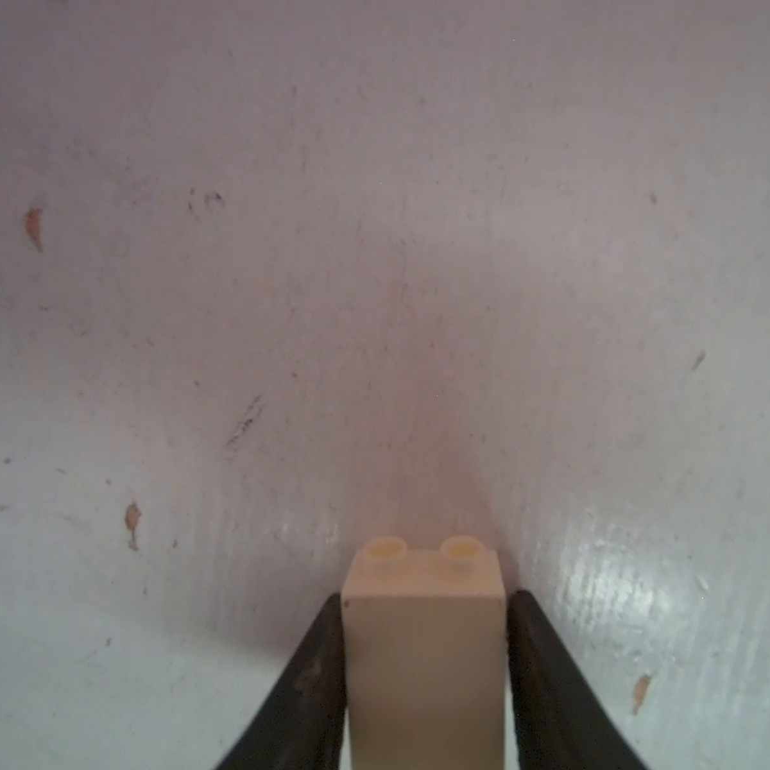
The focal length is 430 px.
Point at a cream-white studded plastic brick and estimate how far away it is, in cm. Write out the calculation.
Pixel: (424, 602)
Edges: (345, 652), (505, 652)
Span in pixels = 505 − 345 = 160 px
Real span ≈ 3.0 cm
Distance from the camera = focal length × real span / span in pixels = 430 × 3.0 / 160 = 8.1 cm
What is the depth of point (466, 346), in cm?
8.8
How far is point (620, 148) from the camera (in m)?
0.08
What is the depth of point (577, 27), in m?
0.08
